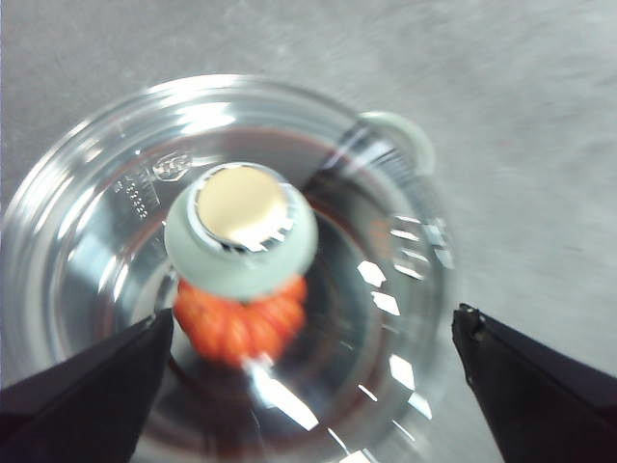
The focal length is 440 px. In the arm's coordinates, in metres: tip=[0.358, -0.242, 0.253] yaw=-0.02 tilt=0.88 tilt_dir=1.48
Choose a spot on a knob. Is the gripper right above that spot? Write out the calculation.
Knob: pixel (242, 240)
Where the gripper would land: (290, 420)
Offset right in the image ≈ -0.029 m
Offset up in the image ≈ 0.047 m
Image right, in the arm's axes = (cos(yaw), sin(yaw)) = (cos(-0.02), sin(-0.02)) = (1.000, -0.020)
Image up, in the arm's axes = (-sin(yaw), cos(yaw)) = (0.020, 1.000)
Move = offset right × image right + offset up × image up = -0.029 × (1.000, -0.020) + 0.047 × (0.020, 1.000) = (-0.028, 0.048) m
Target = tip + move = (0.358, -0.242) + (-0.028, 0.048) = (0.330, -0.194) m
Distance to move = √((-0.028)² + 0.048²) = 0.056 m
Lined up (within 0.02 m)? 0.056 ≥ 0.02, so no
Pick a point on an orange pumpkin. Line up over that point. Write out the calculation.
Orange pumpkin: pixel (236, 325)
Where the gripper would land: (290, 420)
Offset right in the image ≈ -0.037 m
Offset up in the image ≈ 0.040 m
Image right, in the arm's axes = (cos(yaw), sin(yaw)) = (cos(-0.02), sin(-0.02)) = (1.000, -0.020)
Image up, in the arm's axes = (-sin(yaw), cos(yaw)) = (0.020, 1.000)
Move = offset right × image right + offset up × image up = -0.037 × (1.000, -0.020) + 0.040 × (0.020, 1.000) = (-0.036, 0.041) m
Target = tip + move = (0.358, -0.242) + (-0.036, 0.041) = (0.322, -0.201) m
Distance to move = √((-0.036)² + 0.041²) = 0.055 m
Lined up to begin with (within 0.02 m)? 0.055 ≥ 0.02, so no
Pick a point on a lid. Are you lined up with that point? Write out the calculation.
Lid: pixel (95, 240)
Where the gripper would land: (290, 420)
Offset right in the image ≈ -0.121 m
Offset up in the image ≈ 0.083 m
Image right, in the arm's axes = (cos(yaw), sin(yaw)) = (cos(-0.02), sin(-0.02)) = (1.000, -0.020)
Image up, in the arm's axes = (-sin(yaw), cos(yaw)) = (0.020, 1.000)
Move = offset right × image right + offset up × image up = -0.121 × (1.000, -0.020) + 0.083 × (0.020, 1.000) = (-0.119, 0.085) m
Target = tip + move = (0.358, -0.242) + (-0.119, 0.085) = (0.239, -0.157) m
Distance to move = √((-0.119)² + 0.085²) = 0.146 m
Lined up (within 0.02 m)? 0.146 ≥ 0.02, so no
